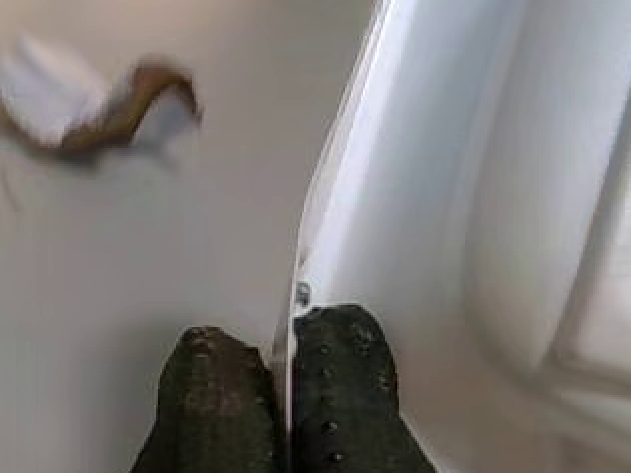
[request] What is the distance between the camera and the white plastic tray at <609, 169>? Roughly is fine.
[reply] 8 centimetres from the camera.
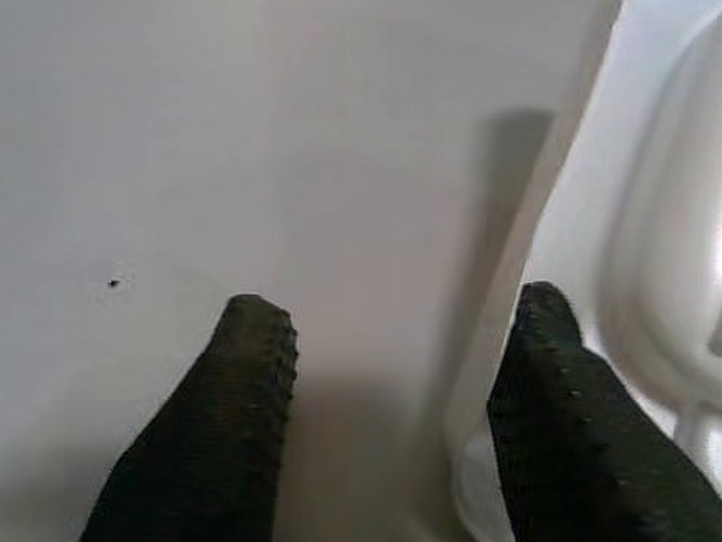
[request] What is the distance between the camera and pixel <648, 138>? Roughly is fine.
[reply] 11 centimetres from the camera.
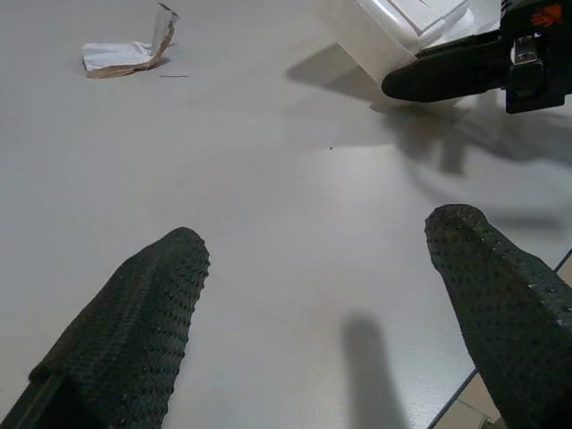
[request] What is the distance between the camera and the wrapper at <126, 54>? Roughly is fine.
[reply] 28 centimetres from the camera.
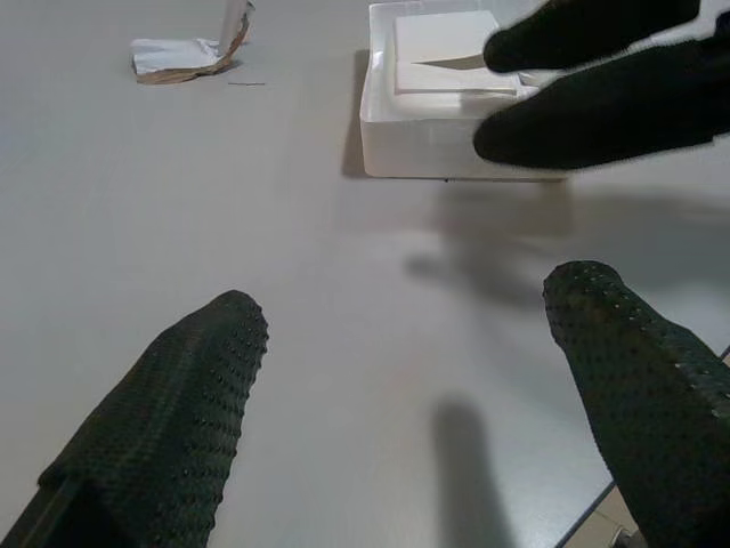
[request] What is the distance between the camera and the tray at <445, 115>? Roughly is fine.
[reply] 19 centimetres from the camera.
